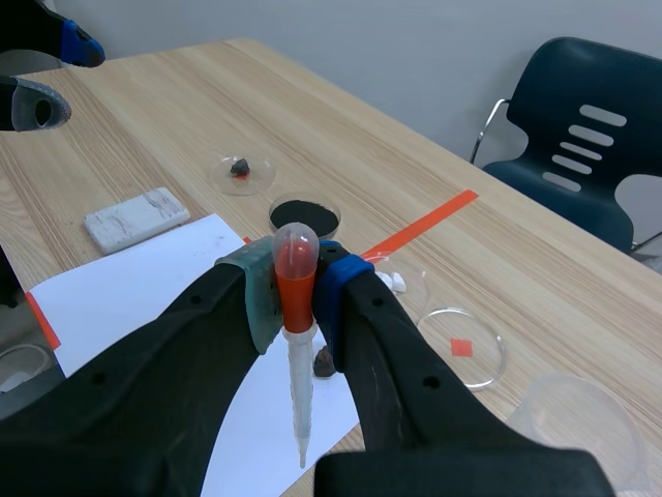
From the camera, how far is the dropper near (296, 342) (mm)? 118 millimeters
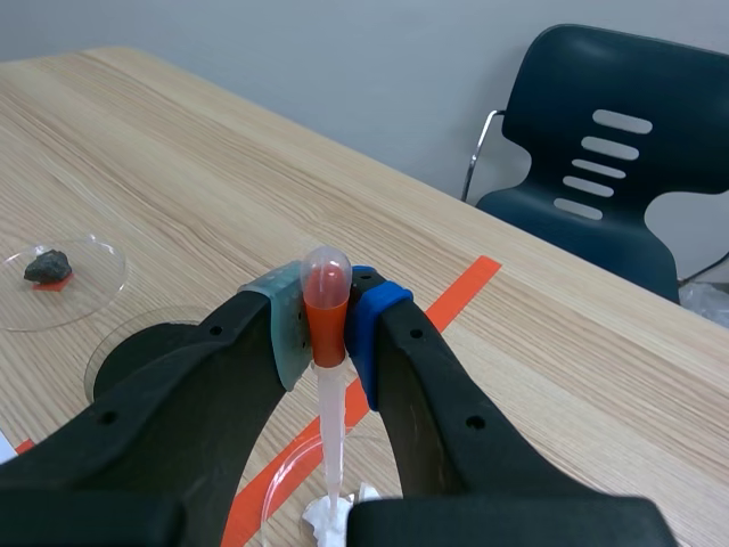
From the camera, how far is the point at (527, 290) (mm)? 366 millimeters
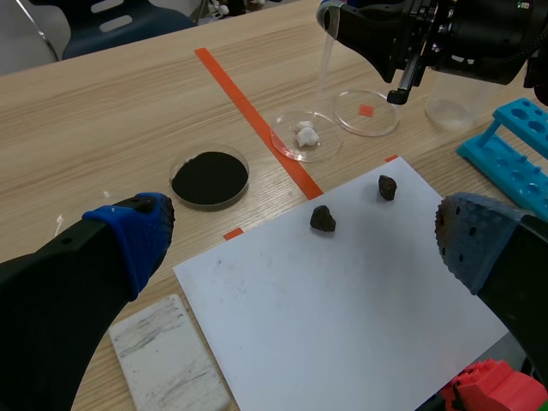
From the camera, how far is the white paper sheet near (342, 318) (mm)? 307 millimeters
